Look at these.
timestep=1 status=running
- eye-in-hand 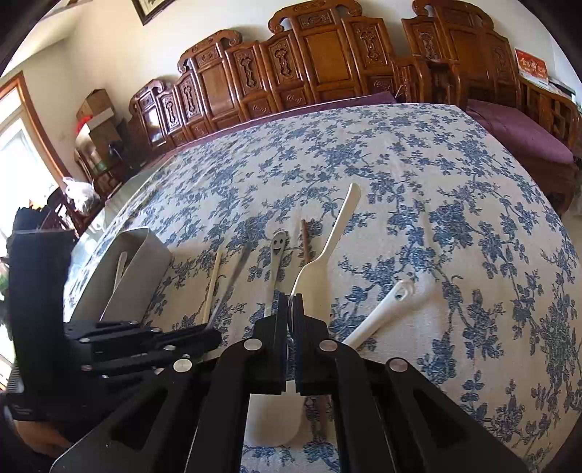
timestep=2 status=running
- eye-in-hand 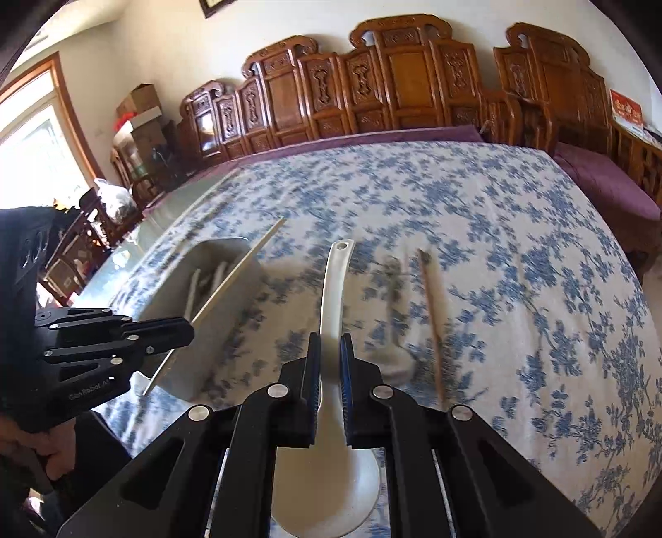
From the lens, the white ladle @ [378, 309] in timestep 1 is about 15 cm away.
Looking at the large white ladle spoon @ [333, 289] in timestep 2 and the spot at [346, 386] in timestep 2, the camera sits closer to the spot at [346, 386] in timestep 2.
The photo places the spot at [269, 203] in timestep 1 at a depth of 30 cm.
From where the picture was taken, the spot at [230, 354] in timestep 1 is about 7 cm away.
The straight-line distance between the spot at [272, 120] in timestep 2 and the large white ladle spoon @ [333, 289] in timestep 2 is 153 cm.
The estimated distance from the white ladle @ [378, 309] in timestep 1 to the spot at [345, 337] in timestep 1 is 3 cm.
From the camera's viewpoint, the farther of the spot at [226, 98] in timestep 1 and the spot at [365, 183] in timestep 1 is the spot at [226, 98] in timestep 1.
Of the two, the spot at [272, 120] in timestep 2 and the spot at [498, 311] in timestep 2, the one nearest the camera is the spot at [498, 311] in timestep 2.
